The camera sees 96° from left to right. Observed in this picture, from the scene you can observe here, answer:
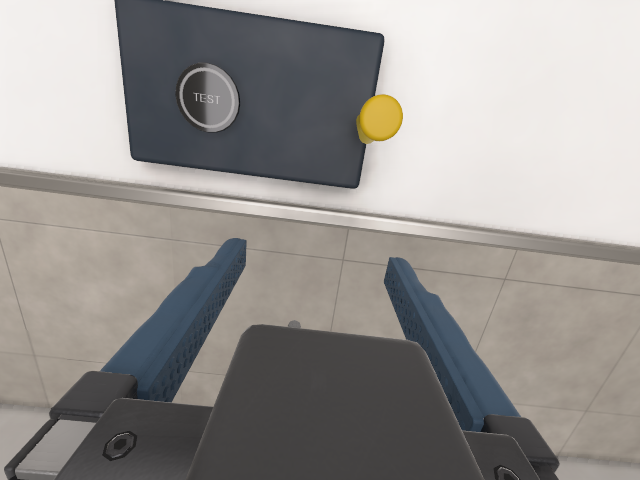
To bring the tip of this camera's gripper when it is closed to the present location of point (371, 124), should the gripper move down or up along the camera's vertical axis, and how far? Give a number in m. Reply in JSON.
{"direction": "up", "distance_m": 0.065}

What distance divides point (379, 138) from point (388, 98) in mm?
17

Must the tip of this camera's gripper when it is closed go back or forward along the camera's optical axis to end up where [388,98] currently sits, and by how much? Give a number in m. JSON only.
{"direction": "back", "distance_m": 0.039}

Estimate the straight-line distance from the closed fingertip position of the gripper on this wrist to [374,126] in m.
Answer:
0.08

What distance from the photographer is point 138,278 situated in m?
1.07

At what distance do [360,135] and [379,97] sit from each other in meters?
0.04

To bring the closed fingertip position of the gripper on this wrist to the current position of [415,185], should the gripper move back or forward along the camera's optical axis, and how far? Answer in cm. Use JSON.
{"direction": "forward", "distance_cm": 5.4}

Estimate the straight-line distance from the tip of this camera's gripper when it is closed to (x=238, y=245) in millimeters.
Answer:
45

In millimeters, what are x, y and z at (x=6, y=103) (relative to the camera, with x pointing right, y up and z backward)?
(-219, 95, -203)

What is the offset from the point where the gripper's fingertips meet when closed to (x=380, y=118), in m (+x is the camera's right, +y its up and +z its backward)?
(0.029, 0.067, 0.036)

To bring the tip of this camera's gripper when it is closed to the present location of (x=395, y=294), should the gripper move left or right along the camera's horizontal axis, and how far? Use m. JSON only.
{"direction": "right", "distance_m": 0.040}

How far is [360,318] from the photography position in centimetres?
113.0

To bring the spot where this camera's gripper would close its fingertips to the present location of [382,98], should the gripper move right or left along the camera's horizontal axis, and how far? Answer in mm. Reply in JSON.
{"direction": "right", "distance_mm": 29}

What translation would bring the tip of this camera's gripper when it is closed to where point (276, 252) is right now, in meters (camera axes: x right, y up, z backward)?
(-0.152, -0.032, -0.862)

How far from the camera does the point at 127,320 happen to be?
113.9cm

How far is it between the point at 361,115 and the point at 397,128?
1.8 centimetres

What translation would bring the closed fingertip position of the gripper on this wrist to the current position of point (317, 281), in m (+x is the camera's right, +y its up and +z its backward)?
(-0.007, -0.141, -0.903)

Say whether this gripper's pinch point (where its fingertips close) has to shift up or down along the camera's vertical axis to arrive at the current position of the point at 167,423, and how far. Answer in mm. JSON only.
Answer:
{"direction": "down", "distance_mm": 21}

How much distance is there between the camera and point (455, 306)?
3.633 feet

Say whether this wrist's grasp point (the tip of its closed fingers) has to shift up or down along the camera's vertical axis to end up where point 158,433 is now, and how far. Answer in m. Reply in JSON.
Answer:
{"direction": "down", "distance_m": 0.022}
